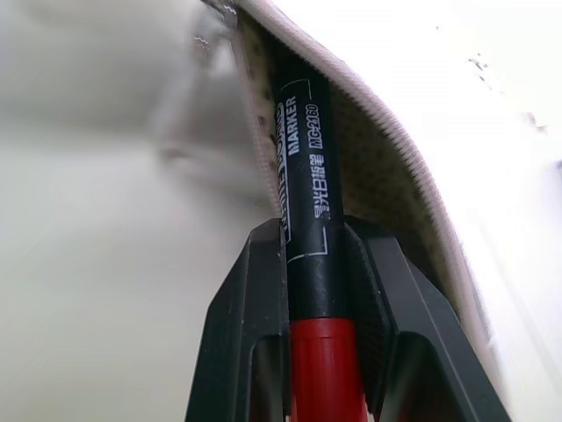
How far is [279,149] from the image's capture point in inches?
3.99

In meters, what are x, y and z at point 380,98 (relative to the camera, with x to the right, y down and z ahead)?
(0.027, -0.029, 0.089)

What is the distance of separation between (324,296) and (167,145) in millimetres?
104

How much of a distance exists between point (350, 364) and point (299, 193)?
0.043 m

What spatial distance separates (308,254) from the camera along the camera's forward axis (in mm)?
82

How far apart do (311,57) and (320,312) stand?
0.060 m

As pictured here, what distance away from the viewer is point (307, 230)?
3.36 inches

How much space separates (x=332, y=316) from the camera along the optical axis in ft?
0.241

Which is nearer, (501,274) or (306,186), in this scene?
(306,186)

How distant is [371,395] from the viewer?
0.067 meters

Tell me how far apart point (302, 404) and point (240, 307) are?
0.025 meters

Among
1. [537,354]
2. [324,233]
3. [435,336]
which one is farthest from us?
[537,354]

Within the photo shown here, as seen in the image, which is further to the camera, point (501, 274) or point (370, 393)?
point (501, 274)

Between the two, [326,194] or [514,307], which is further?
[514,307]

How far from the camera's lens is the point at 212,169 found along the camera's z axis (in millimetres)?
153

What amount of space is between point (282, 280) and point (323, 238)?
0.067ft

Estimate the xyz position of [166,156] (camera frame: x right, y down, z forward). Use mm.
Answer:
(-46, -23, 146)

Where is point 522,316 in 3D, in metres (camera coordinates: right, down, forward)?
(0.175, 0.075, 0.245)

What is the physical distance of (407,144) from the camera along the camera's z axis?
0.091m

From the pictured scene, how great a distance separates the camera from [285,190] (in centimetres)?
9.5

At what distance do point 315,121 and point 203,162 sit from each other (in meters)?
0.068

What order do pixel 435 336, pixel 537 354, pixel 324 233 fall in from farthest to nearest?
pixel 537 354, pixel 324 233, pixel 435 336

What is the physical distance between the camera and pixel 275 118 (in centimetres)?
10.8
